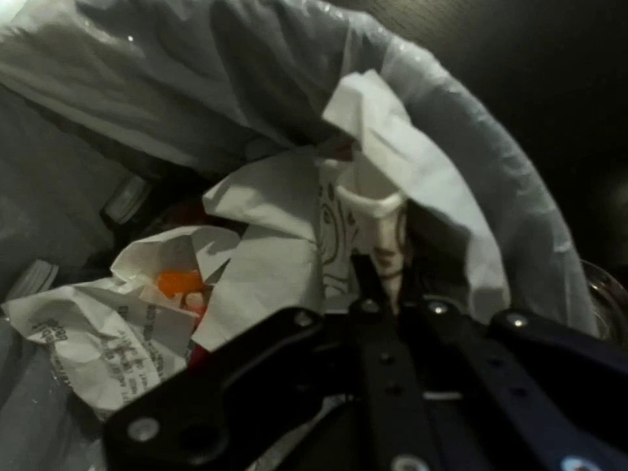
Camera-to-spot at <569, 348> range? Answer in centimeters. Round it. Answer: Roughly 11 centimetres.
Depth estimate for the spot at <33, 48>, please. Answer in centimeters. Round it. Answer: Roughly 17 centimetres.
distance camera the spot at <132, 126>
Answer in centimeters. Round it. Answer: Roughly 21 centimetres.
How far is the spot at <267, 217> from me, looking through this camera? Answer in centimeters. Round it. Answer: Roughly 21 centimetres.
Check: the spot at <478, 169> nearer than 8 centimetres to camera? Answer: No.
How far is the spot at <132, 126> located from the spot at <3, 436>? Answer in centimeters. Round it. Answer: Roughly 17 centimetres.
